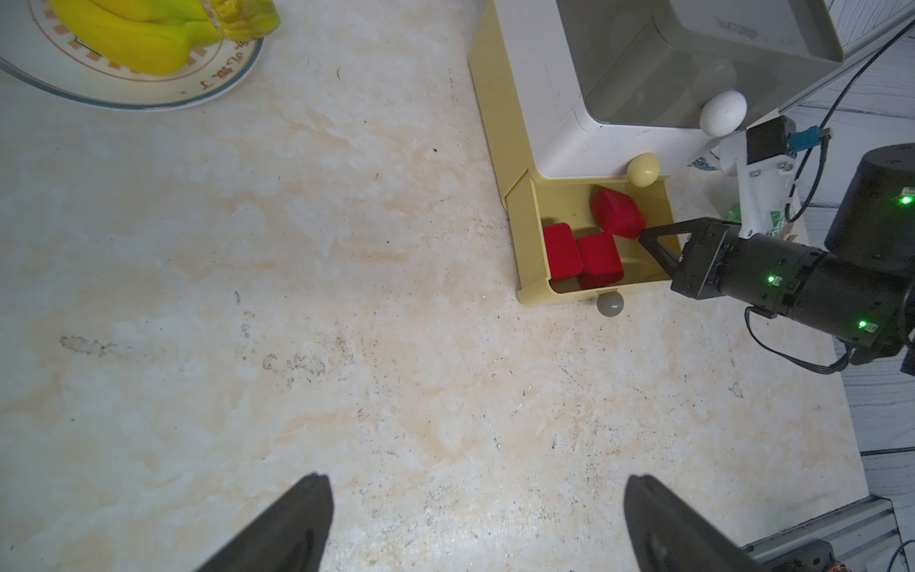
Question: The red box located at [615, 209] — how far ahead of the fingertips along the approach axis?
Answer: 30.6 cm.

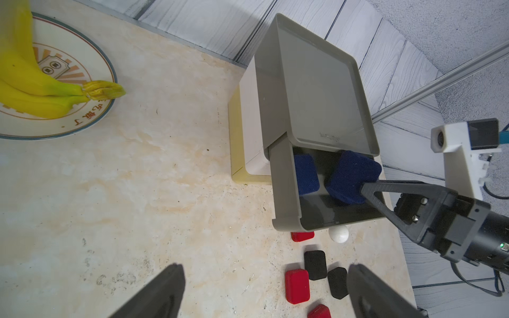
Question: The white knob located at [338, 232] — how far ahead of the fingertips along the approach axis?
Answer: 13.1 cm.

